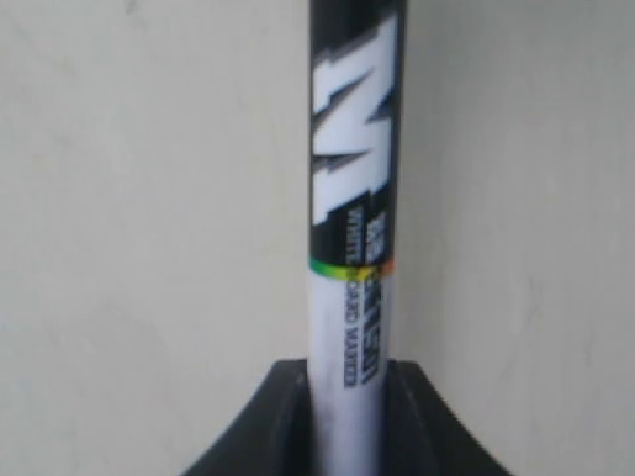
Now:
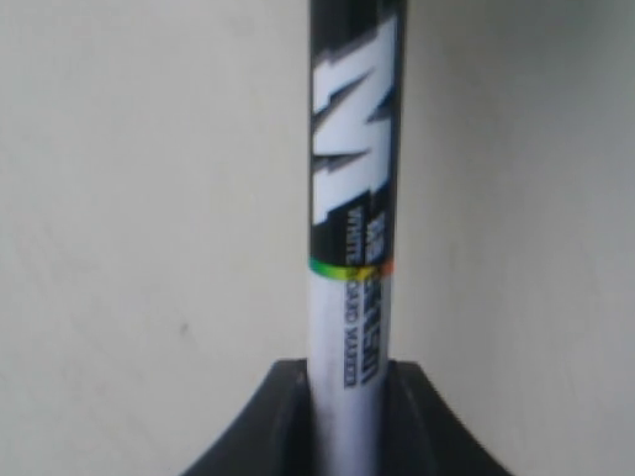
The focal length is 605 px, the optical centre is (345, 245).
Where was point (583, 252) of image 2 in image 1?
out of view
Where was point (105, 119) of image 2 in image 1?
out of view
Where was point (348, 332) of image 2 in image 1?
moved
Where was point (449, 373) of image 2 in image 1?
[450, 68]
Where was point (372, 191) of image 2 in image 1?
moved
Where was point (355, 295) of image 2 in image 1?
moved
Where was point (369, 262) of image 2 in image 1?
moved
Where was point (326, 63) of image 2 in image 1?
moved
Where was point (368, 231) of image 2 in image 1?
moved
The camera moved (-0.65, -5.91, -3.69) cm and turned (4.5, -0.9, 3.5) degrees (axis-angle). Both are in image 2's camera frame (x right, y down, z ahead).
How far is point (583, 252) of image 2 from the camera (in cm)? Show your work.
In image 1: out of view, so can't triangulate
Depth ≈ 14.4 cm
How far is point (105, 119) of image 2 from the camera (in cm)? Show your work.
In image 1: out of view, so can't triangulate
Depth ≈ 14.3 cm
